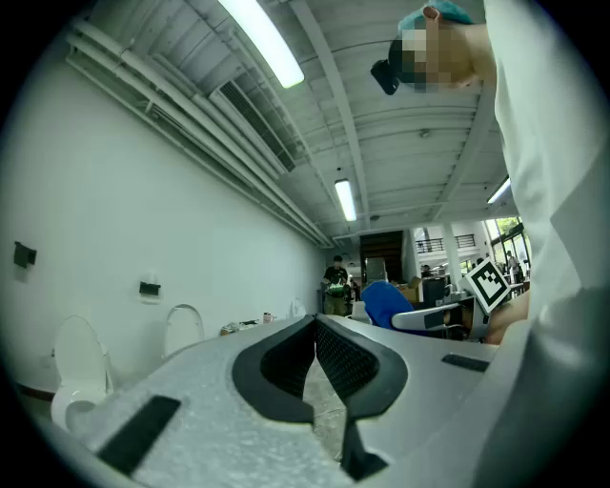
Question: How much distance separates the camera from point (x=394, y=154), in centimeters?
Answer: About 161 cm from the camera.

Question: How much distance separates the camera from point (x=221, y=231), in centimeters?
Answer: About 161 cm from the camera.

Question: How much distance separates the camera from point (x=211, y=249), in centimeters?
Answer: About 146 cm from the camera.

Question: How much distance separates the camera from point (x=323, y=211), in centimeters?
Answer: About 307 cm from the camera.

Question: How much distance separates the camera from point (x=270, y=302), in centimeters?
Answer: About 226 cm from the camera.

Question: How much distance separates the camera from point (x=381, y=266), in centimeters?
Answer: About 336 cm from the camera.

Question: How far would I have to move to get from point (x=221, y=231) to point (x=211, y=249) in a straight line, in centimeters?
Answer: I get 27 cm.

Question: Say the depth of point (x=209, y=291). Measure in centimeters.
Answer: Point (x=209, y=291) sits about 137 cm away.

